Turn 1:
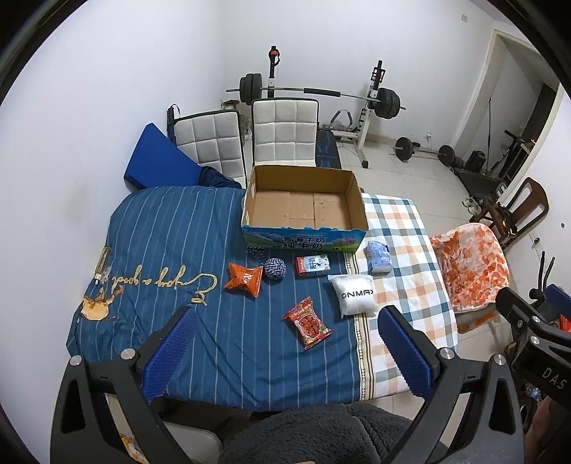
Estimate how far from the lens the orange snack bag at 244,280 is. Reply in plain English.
Looks like 46cm.
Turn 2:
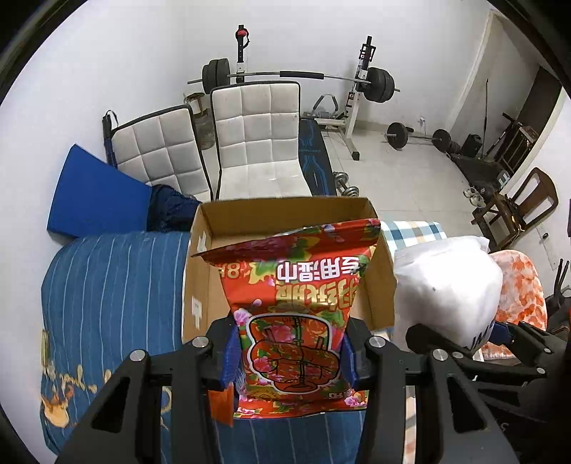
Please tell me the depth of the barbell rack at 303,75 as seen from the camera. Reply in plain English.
Its depth is about 136cm.
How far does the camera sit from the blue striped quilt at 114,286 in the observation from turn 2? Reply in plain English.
34cm or so.
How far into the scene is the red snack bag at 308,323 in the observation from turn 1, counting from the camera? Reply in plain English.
44cm or so.
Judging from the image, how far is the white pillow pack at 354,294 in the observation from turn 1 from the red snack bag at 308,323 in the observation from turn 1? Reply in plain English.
approx 12cm
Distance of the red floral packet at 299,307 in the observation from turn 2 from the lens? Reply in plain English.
Estimated at 8cm.
